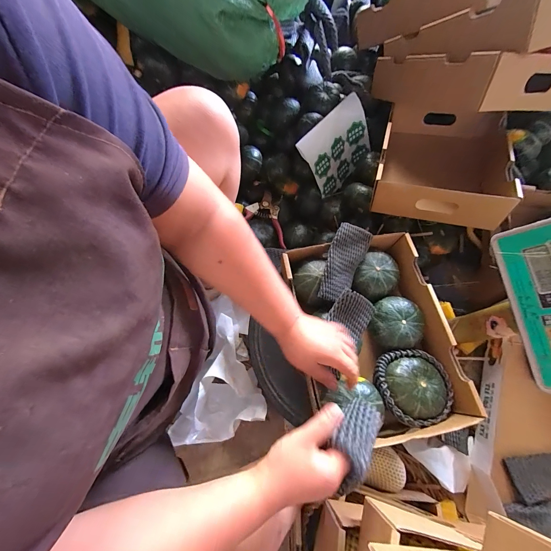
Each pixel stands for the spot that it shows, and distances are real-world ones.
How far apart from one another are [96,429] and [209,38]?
65.2cm

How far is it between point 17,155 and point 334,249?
0.441m

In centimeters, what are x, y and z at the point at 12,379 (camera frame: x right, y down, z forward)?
(-11.8, 4.6, 11.8)

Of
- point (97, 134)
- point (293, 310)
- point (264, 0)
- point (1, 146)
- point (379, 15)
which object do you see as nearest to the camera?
point (1, 146)

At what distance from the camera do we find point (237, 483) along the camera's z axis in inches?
10.74

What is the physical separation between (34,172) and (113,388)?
0.423ft

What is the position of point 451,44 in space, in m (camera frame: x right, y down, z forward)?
(0.374, -0.491, 0.562)

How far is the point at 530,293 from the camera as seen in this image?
395 millimetres

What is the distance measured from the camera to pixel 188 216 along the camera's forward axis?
275 millimetres

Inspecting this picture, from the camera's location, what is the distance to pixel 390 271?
519 millimetres

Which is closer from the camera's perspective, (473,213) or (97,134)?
(97,134)

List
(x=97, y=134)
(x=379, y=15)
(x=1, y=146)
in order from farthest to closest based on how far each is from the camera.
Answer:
1. (x=379, y=15)
2. (x=97, y=134)
3. (x=1, y=146)

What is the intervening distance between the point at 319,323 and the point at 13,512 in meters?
0.321

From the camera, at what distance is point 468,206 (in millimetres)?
523

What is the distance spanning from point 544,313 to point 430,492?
42.1 cm

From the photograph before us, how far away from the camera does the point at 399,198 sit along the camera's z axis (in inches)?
22.01

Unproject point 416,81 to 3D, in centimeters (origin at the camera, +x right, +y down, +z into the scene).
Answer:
(31.4, -43.1, 58.6)

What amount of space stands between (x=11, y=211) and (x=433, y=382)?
1.821 feet

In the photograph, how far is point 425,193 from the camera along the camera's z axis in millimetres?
534

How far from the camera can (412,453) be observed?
53.3cm

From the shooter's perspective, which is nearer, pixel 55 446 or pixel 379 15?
pixel 55 446

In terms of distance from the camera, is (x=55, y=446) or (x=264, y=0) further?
(x=264, y=0)

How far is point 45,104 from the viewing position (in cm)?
12.9
